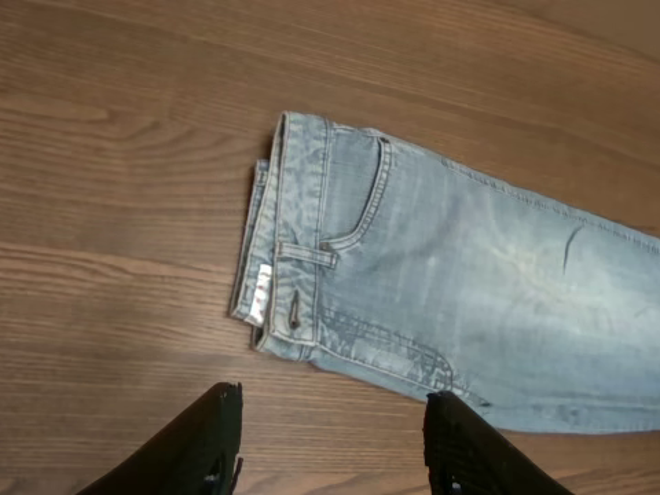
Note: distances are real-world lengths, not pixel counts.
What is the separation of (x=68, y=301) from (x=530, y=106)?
20.65 inches

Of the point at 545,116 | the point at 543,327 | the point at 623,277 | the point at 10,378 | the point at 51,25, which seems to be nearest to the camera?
the point at 10,378

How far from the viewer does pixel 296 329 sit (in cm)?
35.2

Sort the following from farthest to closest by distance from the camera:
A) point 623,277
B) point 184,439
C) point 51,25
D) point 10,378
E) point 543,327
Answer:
point 623,277, point 543,327, point 51,25, point 10,378, point 184,439

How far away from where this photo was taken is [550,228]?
478 mm

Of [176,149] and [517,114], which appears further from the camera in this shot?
[517,114]

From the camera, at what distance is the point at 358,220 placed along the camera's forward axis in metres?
0.393

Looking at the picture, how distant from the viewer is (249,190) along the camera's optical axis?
0.400 m

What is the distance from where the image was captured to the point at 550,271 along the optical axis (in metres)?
0.459

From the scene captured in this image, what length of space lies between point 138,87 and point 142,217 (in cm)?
11.8

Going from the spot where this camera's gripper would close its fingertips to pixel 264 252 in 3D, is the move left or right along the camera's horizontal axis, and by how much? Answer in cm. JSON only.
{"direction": "left", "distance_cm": 5.4}

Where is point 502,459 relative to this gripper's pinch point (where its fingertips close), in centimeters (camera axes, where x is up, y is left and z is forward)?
(0.4, -2.4, -3.3)

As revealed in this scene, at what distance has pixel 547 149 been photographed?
0.527 m

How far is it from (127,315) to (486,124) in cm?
41.8

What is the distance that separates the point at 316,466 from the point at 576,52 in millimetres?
591

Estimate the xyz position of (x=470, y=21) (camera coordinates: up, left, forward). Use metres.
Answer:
(0.272, -0.170, 0.531)

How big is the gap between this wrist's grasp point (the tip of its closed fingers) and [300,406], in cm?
30.0

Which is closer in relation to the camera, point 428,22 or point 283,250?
point 283,250

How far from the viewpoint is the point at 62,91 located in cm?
36.8

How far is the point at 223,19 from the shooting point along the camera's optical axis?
16.90 inches

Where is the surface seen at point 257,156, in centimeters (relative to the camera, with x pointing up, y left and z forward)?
(8.4, 6.6, 41.1)

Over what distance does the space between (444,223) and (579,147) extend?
25.8 cm

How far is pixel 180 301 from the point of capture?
1.192ft

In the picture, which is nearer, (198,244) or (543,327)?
(198,244)

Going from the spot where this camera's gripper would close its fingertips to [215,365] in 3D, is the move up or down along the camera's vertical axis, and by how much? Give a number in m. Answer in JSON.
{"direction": "down", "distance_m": 0.061}

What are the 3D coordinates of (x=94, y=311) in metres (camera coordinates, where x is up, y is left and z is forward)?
(-0.049, 0.180, 0.342)
